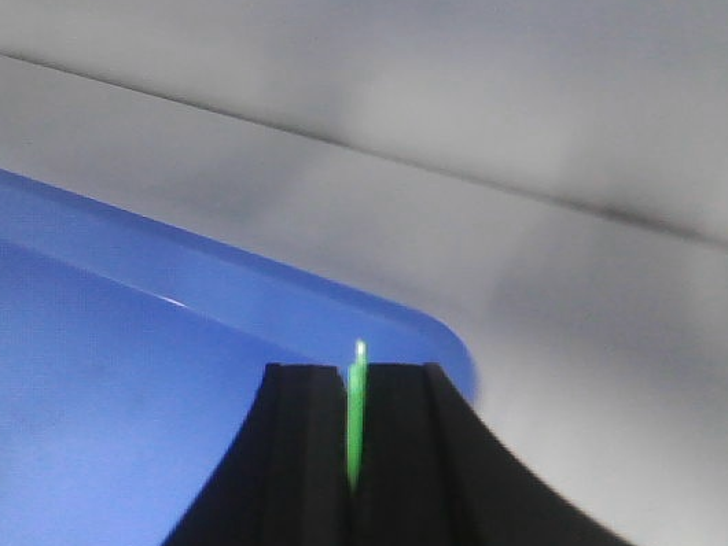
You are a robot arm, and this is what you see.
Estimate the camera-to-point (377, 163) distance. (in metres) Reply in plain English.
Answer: Somewhere near 0.467 m.
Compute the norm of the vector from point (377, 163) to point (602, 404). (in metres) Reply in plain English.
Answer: Estimated: 0.228 m.
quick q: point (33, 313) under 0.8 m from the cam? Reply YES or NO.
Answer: YES
